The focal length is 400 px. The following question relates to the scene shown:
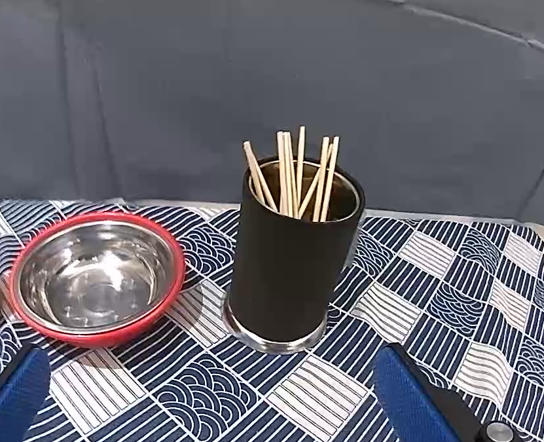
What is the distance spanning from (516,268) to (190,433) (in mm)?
552

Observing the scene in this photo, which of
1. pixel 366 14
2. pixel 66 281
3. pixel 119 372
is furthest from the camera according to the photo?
pixel 366 14

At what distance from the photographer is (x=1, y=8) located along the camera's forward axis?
0.355 meters

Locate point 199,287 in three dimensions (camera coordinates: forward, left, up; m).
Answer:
(0.451, 0.082, -0.077)

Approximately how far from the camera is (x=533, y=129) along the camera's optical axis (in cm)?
54.3

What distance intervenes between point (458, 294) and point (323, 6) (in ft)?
1.326

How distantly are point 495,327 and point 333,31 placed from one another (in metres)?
0.418

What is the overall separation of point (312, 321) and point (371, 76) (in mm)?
305

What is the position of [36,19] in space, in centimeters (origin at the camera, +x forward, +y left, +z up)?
(37.5, 26.9, 24.7)

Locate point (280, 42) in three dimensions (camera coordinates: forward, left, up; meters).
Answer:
(0.439, -0.015, 0.209)

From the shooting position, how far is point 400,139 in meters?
0.538

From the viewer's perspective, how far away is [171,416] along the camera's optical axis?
1.056 feet

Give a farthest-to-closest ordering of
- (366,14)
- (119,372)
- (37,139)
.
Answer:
(37,139)
(366,14)
(119,372)

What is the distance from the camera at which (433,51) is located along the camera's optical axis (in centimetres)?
46.0

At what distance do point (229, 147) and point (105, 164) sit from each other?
0.172 meters

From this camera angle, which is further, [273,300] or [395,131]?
[395,131]

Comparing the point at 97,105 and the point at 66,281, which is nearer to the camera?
the point at 66,281

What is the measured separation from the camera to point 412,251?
0.564 m

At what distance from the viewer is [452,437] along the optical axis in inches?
2.85

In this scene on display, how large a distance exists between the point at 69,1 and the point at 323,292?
423mm

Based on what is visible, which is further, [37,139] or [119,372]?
[37,139]

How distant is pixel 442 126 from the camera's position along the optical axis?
1.737 ft

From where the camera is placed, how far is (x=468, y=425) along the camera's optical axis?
75 mm
